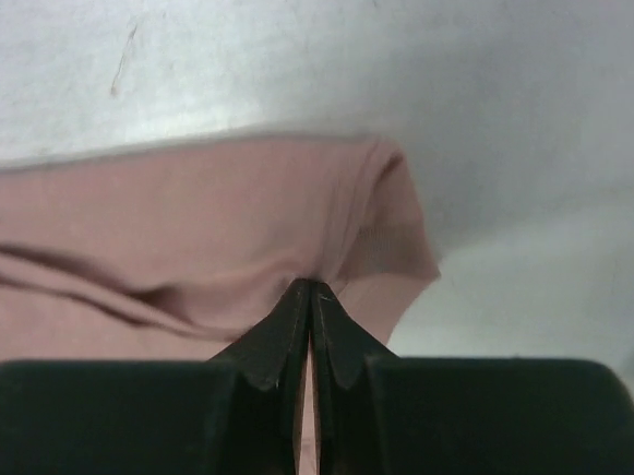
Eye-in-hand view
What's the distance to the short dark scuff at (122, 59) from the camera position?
Approx. 11.4 centimetres
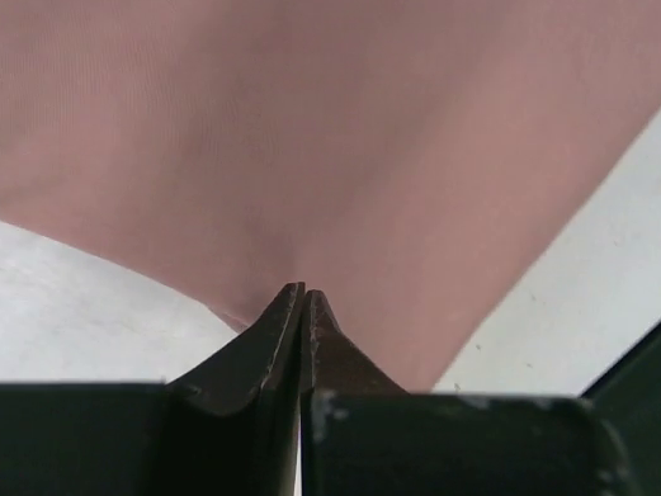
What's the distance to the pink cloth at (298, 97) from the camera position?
Approx. 16.7 centimetres
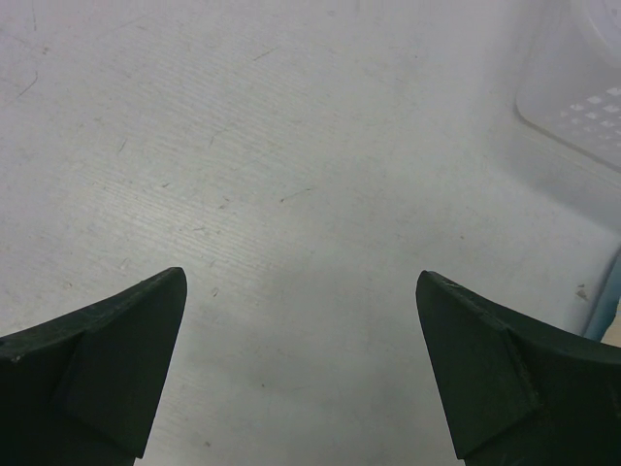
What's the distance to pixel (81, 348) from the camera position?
Approx. 8.1 centimetres
